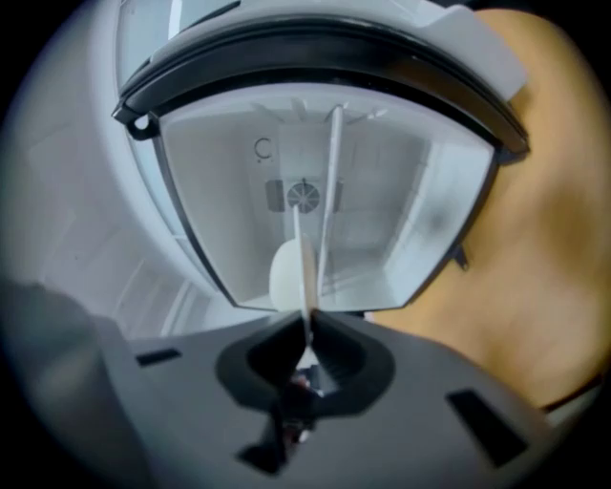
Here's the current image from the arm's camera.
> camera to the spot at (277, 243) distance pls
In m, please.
about 0.446 metres
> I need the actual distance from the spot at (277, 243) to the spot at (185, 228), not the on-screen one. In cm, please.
about 28.7 centimetres
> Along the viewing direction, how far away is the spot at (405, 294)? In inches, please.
about 11.4 inches
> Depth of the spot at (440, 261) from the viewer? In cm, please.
about 20.3 centimetres
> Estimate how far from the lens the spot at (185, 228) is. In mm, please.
about 171 millimetres
